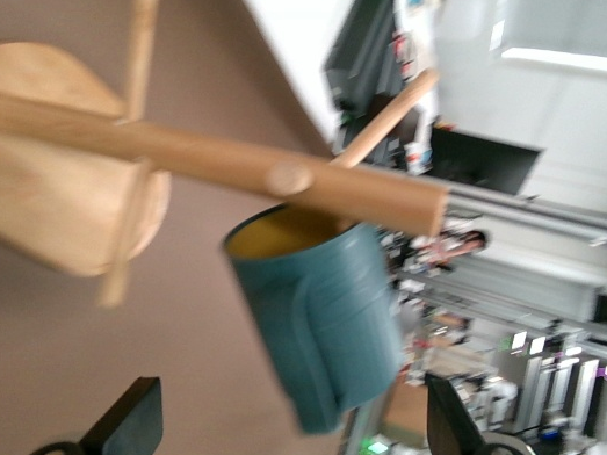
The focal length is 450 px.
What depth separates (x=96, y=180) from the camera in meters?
0.381

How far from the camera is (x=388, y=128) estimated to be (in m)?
0.229

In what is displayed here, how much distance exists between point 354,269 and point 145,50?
157 millimetres

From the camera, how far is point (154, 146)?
236mm

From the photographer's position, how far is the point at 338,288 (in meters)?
0.206

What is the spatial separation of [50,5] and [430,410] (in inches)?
13.61

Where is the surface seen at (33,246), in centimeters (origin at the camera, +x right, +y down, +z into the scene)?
(-20.2, 1.4, 34.5)

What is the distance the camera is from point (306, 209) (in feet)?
0.758

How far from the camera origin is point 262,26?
557mm

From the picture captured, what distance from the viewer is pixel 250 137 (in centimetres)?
59.8

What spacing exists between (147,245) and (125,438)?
1.183 ft

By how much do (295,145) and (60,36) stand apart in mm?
437

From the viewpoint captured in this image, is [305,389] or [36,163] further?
[36,163]

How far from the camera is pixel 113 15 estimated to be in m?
0.359

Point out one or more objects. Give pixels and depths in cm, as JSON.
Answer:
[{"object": "cup", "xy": [322, 323], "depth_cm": 20.9}]

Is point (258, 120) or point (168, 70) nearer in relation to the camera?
point (168, 70)

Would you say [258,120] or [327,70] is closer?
[258,120]

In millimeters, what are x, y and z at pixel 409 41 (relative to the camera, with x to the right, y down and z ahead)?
(283, -498, 1176)
